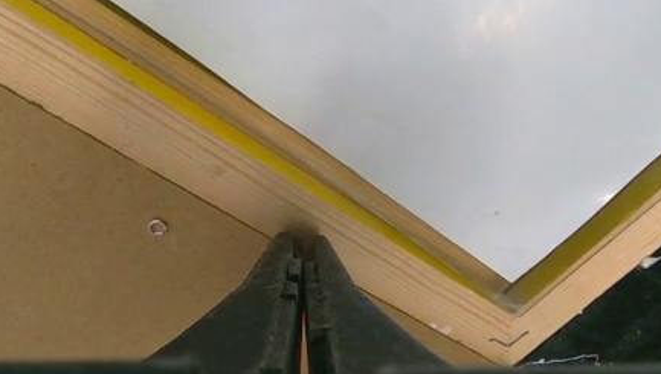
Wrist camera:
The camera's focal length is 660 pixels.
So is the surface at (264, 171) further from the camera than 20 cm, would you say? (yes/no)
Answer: No
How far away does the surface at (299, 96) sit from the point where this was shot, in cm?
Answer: Depth: 14 cm.
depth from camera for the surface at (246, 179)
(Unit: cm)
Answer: Maybe 14 cm.
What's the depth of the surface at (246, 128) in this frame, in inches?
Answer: About 5 in from the camera.
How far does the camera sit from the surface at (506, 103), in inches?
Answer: That's 6 in.
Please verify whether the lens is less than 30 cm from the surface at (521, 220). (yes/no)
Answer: Yes
